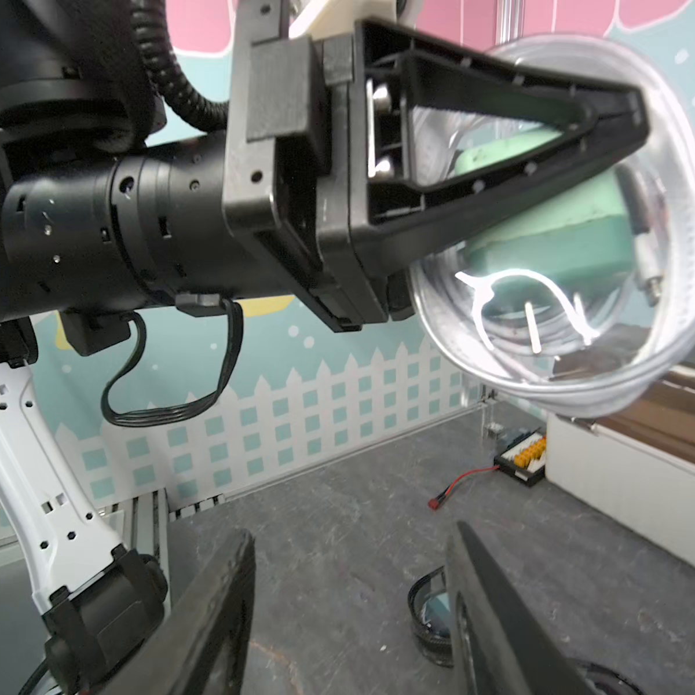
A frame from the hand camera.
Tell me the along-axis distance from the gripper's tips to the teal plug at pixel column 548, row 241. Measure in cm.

4.2cm

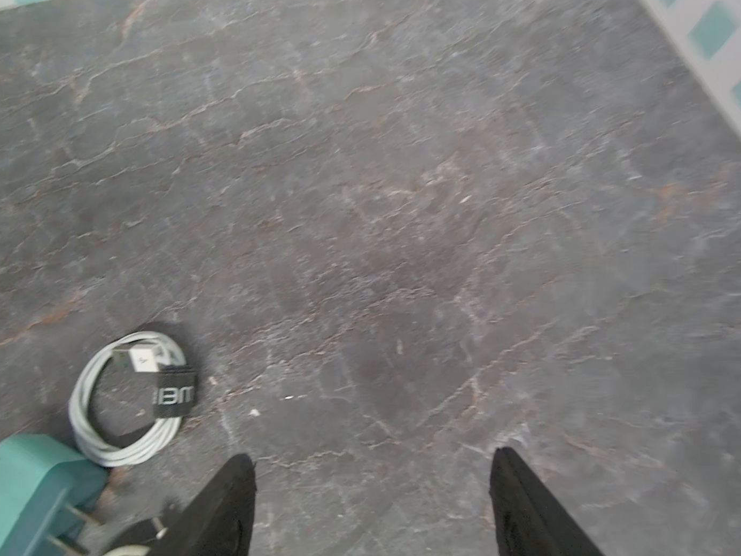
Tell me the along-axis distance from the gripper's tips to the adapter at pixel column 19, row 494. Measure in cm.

4.0cm

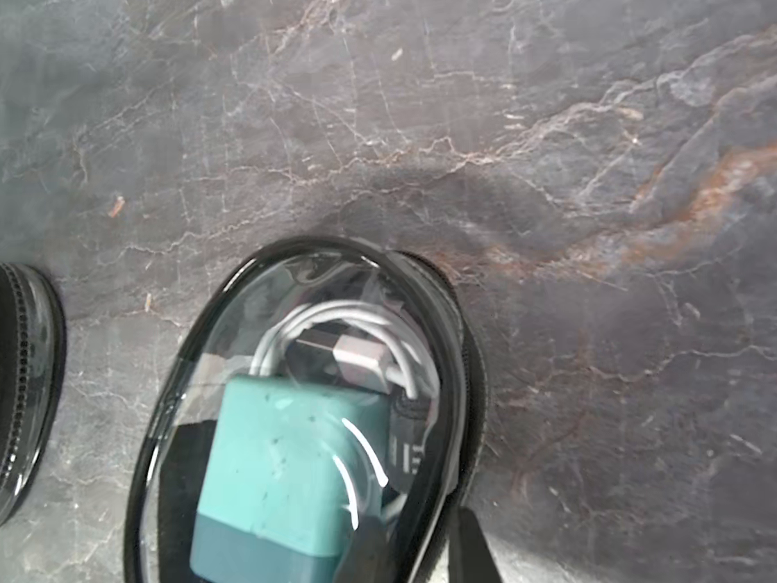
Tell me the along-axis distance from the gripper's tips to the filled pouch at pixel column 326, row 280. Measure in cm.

3.8cm

